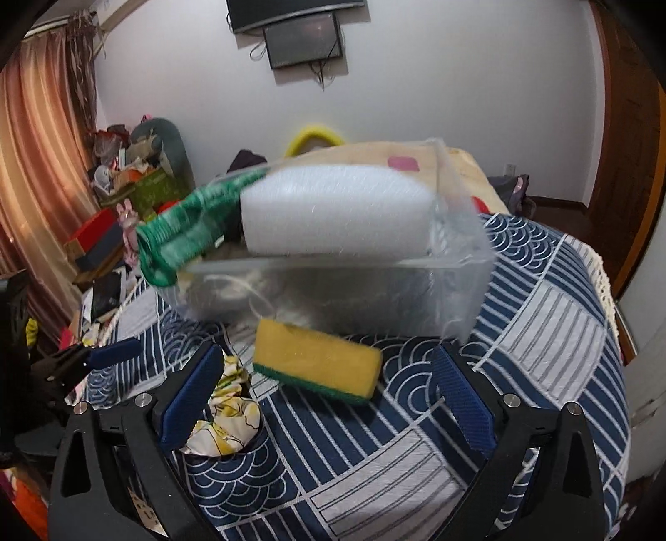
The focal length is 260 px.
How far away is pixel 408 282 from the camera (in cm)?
11.7

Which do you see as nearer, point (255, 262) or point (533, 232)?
point (255, 262)

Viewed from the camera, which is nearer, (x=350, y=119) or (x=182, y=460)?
(x=182, y=460)

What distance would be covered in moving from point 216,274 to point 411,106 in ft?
4.90

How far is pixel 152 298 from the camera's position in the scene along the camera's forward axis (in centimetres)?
26.6

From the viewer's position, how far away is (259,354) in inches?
5.24

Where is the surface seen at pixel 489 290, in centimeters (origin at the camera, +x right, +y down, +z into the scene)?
(11.9, 1.0, 16.0)

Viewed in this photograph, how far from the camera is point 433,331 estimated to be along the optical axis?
146mm

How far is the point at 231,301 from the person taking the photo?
175 millimetres

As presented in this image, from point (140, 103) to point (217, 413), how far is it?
2118mm

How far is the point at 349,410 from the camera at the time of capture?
13.8 centimetres

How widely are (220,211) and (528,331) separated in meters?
0.23

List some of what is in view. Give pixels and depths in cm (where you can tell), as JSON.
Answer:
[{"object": "floral scrunchie", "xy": [229, 416], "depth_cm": 13.8}, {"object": "clear plastic bin", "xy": [462, 287]}, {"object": "yellow-and-green sponge", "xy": [316, 362], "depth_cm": 12.6}, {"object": "tablecloth", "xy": [541, 333], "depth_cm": 12.1}, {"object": "green knit sleeve", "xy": [183, 229], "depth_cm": 15.5}, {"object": "white foam block", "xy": [337, 217], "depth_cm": 9.7}]

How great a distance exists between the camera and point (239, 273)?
141 mm

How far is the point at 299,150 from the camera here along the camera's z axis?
1419 mm

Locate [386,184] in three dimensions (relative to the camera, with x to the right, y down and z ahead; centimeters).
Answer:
(2.4, -3.8, 9.8)

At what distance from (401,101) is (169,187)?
1.53 metres

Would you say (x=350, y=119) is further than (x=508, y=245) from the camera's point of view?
Yes
